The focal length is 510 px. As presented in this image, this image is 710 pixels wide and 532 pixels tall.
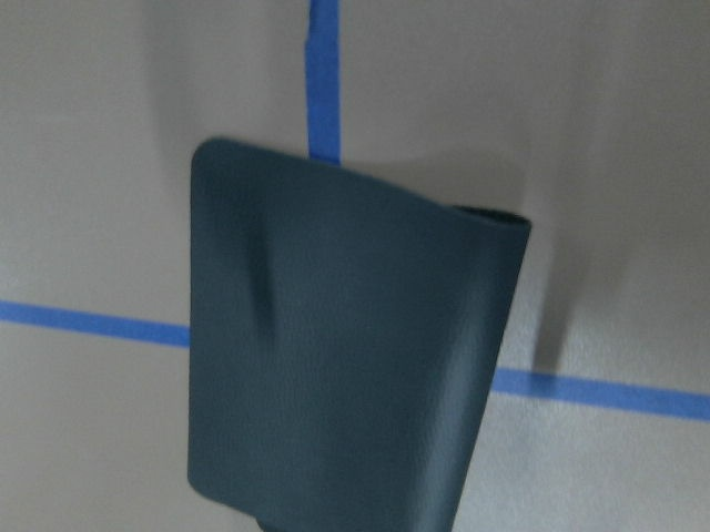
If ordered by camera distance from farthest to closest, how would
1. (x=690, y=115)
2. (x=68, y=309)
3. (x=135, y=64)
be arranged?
(x=68, y=309) → (x=135, y=64) → (x=690, y=115)

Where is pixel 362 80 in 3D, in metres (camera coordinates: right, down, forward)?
(0.002, -0.052, 0.144)

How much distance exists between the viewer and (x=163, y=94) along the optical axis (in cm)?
15.9

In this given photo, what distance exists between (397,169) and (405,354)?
5.7 centimetres

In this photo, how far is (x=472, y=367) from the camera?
15.4 centimetres

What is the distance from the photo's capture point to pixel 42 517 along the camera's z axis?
0.277 meters

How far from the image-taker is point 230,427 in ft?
0.672

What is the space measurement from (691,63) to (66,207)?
20.0 cm

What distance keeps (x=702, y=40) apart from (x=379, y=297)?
0.345 feet

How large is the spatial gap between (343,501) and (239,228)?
0.111 metres

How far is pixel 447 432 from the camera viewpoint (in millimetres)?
165

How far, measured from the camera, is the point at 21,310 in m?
0.215

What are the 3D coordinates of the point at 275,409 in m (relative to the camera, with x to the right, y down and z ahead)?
(-0.030, 0.054, 0.191)

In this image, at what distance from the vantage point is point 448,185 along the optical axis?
0.150 metres

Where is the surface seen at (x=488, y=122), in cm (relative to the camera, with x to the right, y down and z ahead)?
(3.7, -3.9, 14.0)

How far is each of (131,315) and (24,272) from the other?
0.048m

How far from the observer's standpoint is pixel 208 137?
0.162 metres

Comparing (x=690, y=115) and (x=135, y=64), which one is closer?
(x=690, y=115)

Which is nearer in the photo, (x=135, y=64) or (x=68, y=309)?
(x=135, y=64)

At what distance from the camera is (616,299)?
15.2 centimetres

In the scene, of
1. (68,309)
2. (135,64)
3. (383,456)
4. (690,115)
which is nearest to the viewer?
(690,115)

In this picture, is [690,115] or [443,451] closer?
[690,115]

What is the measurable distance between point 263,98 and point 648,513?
0.631 feet
